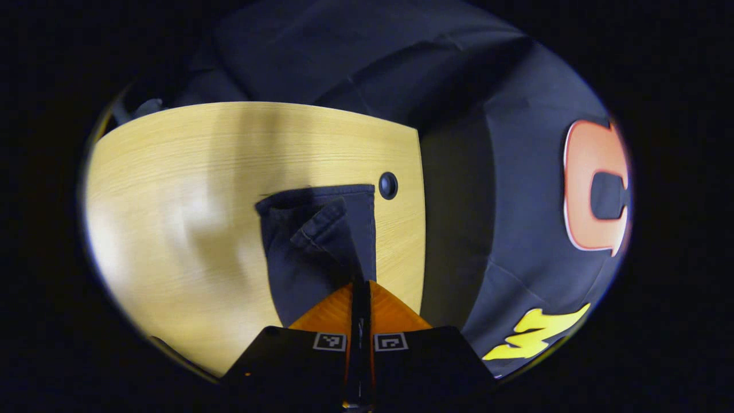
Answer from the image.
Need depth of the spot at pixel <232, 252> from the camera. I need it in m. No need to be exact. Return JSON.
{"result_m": 0.16}
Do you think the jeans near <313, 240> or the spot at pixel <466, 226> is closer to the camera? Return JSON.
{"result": "jeans near <313, 240>"}
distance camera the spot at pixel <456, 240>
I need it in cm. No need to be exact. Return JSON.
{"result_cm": 37}
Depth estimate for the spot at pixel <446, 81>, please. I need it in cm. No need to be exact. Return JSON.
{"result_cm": 29}
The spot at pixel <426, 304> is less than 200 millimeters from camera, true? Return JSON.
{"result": false}
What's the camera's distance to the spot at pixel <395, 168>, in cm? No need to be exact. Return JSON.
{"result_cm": 34}
